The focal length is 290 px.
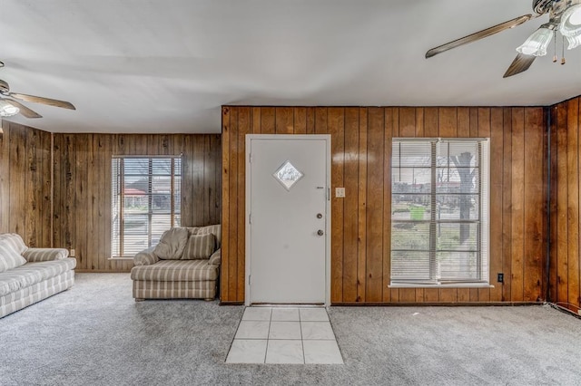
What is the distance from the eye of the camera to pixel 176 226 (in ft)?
16.6

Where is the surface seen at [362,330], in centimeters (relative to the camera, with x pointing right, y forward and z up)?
(72, 292, -137)

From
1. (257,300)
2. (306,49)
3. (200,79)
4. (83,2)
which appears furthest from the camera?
(257,300)

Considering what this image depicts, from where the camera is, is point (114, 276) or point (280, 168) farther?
point (114, 276)

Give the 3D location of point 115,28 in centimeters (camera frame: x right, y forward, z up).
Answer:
(-112, 188, 106)

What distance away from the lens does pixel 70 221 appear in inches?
199

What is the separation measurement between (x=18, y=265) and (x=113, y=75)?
303cm

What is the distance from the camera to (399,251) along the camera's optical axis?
11.7ft

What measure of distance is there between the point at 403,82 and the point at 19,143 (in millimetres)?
5433

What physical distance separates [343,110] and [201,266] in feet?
8.81

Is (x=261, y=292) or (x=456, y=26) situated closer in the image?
(x=456, y=26)

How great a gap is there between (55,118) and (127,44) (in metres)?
2.92

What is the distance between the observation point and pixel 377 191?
140 inches

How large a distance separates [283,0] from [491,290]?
12.7ft

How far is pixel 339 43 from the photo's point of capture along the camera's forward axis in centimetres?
208

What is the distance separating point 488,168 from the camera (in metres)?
3.55

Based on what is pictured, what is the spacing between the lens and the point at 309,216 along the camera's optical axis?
353 centimetres

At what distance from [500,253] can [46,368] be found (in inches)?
184

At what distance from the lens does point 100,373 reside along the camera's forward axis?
2.21 metres

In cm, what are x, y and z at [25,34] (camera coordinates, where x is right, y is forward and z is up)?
(-175, 193, 105)

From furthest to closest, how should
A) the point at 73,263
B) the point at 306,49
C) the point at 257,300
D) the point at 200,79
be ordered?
the point at 73,263 → the point at 257,300 → the point at 200,79 → the point at 306,49

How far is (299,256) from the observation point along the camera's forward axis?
353 cm
